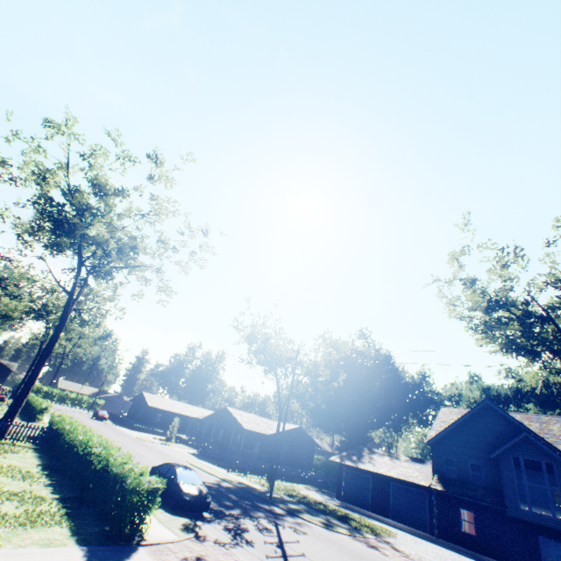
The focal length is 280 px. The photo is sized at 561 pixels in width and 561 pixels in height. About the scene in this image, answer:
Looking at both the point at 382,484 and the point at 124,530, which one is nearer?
the point at 124,530

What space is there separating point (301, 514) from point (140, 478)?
13.8 meters

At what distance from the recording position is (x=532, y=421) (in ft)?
84.8

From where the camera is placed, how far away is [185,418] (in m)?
60.7

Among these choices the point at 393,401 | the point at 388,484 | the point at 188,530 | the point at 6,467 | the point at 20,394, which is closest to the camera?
the point at 188,530

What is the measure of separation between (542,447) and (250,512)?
21.9 metres

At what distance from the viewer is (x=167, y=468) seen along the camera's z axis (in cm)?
1588

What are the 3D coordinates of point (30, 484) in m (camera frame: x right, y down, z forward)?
(-11.20, 9.12, 12.55)

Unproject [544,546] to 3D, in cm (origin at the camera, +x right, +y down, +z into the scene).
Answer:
(1843, 1855, 1956)

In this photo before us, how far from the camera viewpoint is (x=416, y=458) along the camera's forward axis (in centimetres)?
3102

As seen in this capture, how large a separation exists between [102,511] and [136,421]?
2167 inches

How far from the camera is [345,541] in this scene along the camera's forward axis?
15.9 metres

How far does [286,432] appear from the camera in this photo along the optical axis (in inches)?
1682

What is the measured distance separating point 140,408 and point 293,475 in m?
38.7

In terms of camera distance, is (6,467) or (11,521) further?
(6,467)

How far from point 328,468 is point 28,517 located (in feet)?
177

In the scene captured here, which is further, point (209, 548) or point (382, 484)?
point (382, 484)

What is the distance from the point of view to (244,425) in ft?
125

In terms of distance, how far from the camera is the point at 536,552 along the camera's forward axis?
19625mm

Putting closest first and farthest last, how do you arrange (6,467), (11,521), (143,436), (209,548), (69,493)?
(11,521) → (209,548) → (69,493) → (6,467) → (143,436)

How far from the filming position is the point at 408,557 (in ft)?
51.0

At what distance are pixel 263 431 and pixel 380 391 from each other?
3005 cm

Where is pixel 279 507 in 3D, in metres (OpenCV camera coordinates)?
(-0.09, 16.16, 19.92)
